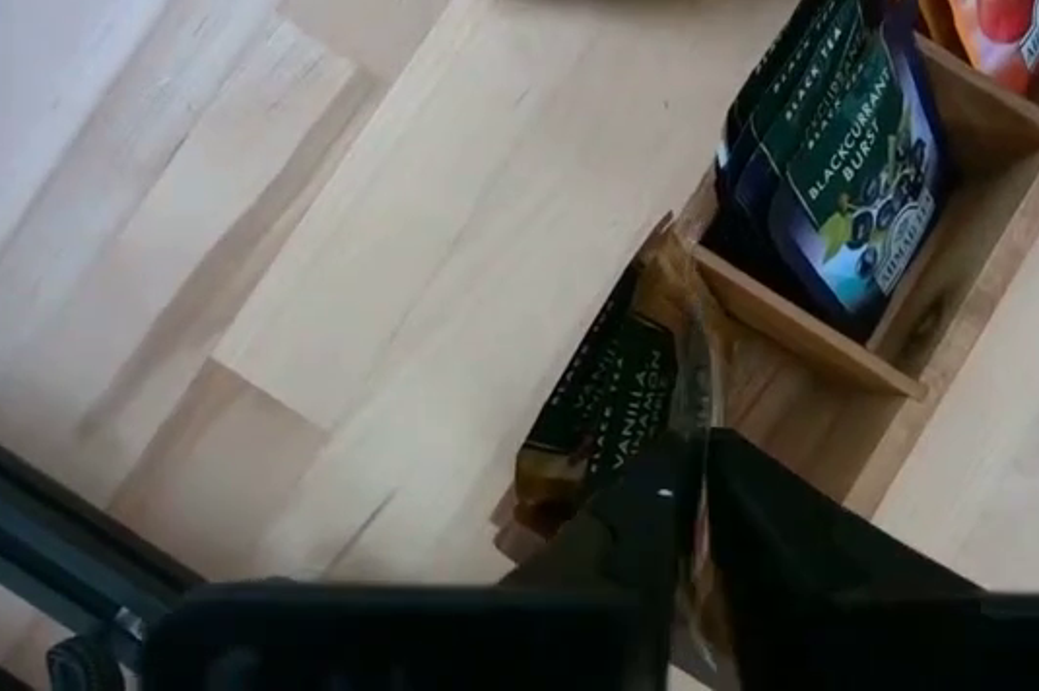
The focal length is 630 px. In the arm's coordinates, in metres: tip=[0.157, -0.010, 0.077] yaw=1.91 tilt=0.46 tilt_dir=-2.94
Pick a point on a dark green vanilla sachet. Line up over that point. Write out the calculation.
Dark green vanilla sachet: at (606, 404)
Where the gripper would land: (626, 438)
Error right in the picture ≈ -0.010 m
Error up in the picture ≈ 0.010 m
Picture right, in the arm's axes = (cos(yaw), sin(yaw)) = (cos(1.91), sin(1.91)) = (-0.333, 0.943)
Picture up, in the arm's axes = (-sin(yaw), cos(yaw)) = (-0.943, -0.333)
Move = error right × picture right + error up × picture up = -0.010 × (-0.333, 0.943) + 0.010 × (-0.943, -0.333) = (-0.006, -0.013) m
Goal = tip + move = (0.157, -0.010) + (-0.006, -0.013) = (0.151, -0.023) m
Length of the move = √((-0.006)² + (-0.013)²) = 0.014 m
Lined up already (within 0.02 m)? 0.014 < 0.02, so yes
